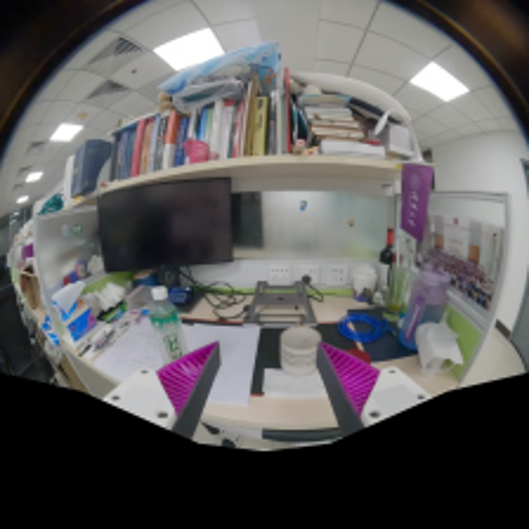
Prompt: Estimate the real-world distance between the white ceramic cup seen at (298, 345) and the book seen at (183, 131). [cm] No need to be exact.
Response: about 75 centimetres

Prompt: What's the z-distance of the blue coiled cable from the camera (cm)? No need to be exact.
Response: about 54 centimetres

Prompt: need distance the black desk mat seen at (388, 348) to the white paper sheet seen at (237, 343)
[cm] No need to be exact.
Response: about 41 centimetres

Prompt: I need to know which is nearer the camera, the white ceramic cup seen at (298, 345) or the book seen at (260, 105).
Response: the white ceramic cup

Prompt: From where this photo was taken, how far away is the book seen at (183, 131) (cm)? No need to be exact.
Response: about 58 centimetres

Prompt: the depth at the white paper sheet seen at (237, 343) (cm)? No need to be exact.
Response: about 52 centimetres

